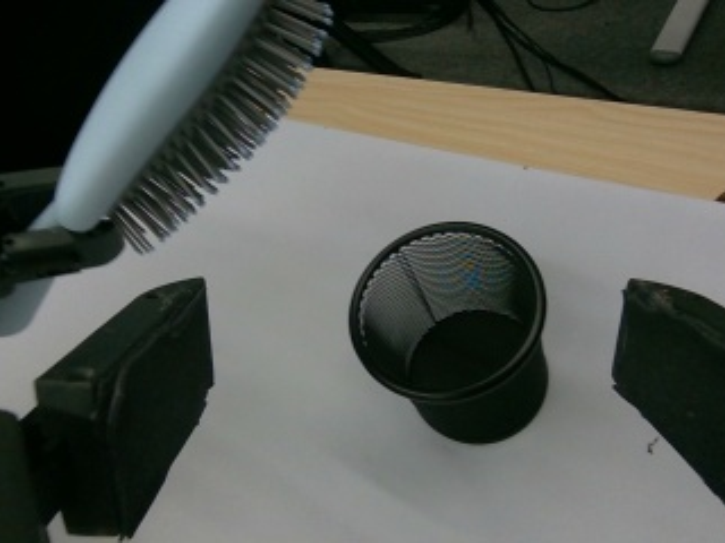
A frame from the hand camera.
The spot at pixel (388, 168) and the spot at pixel (689, 191) differ in depth, and the closer of them is the spot at pixel (689, 191).
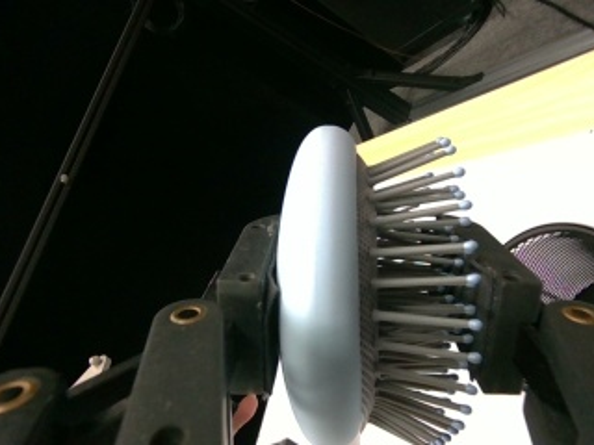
The spot at pixel (199, 254) and the spot at pixel (82, 63) differ in depth, and the closer of them is the spot at pixel (82, 63).
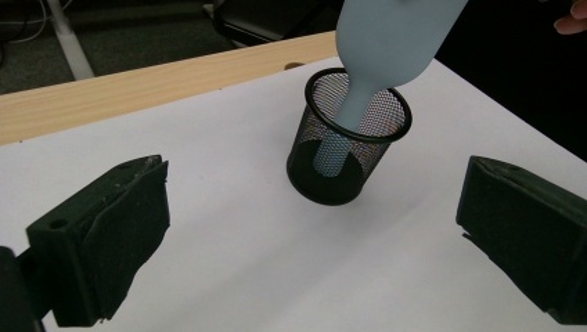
The spot at pixel (119, 151) and the spot at pixel (28, 96) differ in depth, and the closer of them is the spot at pixel (119, 151).
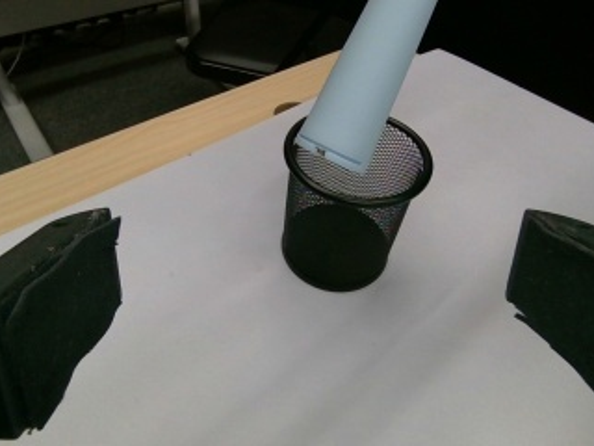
The spot at pixel (520, 218) and the spot at pixel (130, 64) differ in depth, and the closer of them is the spot at pixel (520, 218).
